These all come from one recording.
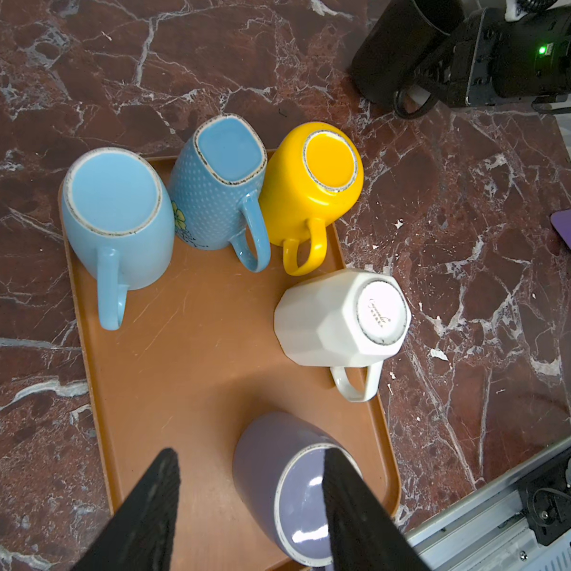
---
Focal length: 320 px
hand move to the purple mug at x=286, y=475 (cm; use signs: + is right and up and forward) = 2.6, -12.3, 8.2
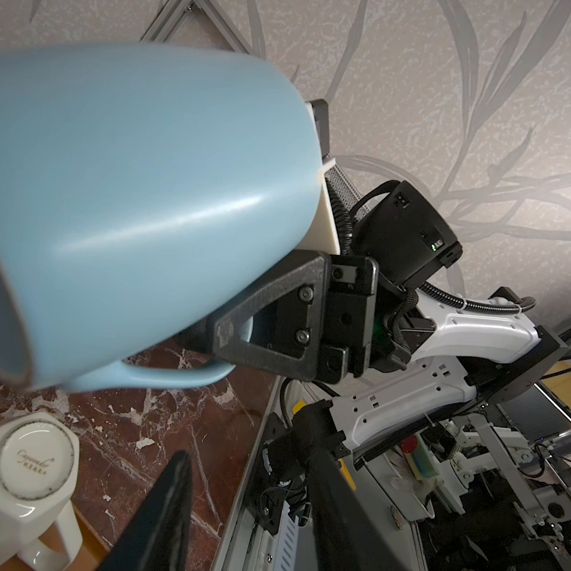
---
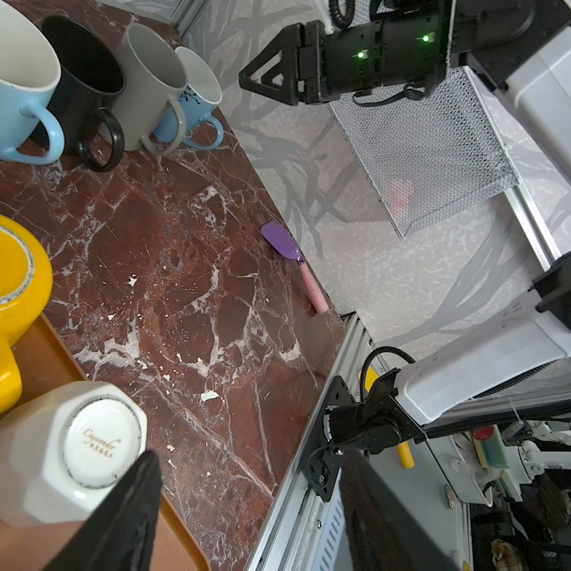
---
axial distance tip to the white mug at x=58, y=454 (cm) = 5.4
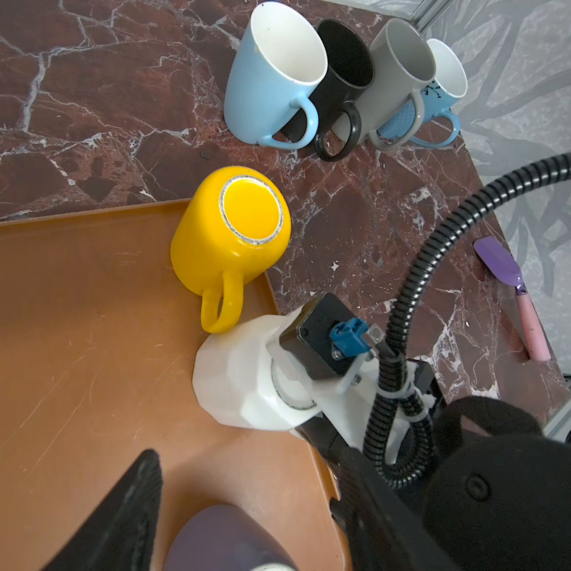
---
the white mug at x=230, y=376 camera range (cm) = 22.4
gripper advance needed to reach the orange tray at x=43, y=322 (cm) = 15.1
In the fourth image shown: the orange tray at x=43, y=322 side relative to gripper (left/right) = left
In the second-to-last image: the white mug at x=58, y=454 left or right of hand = left
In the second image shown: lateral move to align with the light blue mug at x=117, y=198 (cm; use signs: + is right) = -2.3
